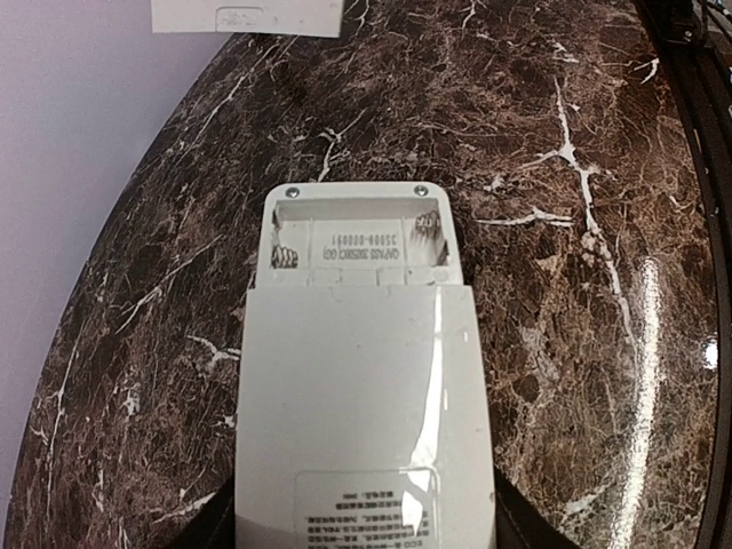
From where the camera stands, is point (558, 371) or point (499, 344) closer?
point (558, 371)

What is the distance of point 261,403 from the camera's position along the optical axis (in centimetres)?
7.9

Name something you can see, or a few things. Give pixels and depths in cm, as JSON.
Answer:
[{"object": "remote control", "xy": [360, 390], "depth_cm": 7.9}]

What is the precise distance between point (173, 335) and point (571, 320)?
0.33 metres

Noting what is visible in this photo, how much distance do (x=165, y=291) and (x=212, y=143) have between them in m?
0.21

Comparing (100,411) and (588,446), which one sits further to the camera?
(100,411)

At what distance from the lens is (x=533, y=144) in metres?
0.29

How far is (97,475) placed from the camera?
0.30 meters

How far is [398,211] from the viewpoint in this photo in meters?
0.10

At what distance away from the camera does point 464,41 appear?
15.09 inches

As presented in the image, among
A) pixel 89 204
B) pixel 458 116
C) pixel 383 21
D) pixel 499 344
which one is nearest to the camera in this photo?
pixel 499 344

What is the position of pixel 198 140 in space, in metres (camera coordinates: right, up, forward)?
(-0.219, 0.188, 0.493)

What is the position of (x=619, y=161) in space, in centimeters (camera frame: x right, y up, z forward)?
(20.6, 8.9, 25.1)

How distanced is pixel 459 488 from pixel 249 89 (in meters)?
0.56

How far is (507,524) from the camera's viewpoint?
0.07 metres

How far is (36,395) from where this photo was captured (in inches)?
15.97

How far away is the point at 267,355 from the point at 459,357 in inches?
1.65

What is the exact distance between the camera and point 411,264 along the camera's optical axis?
0.309 feet
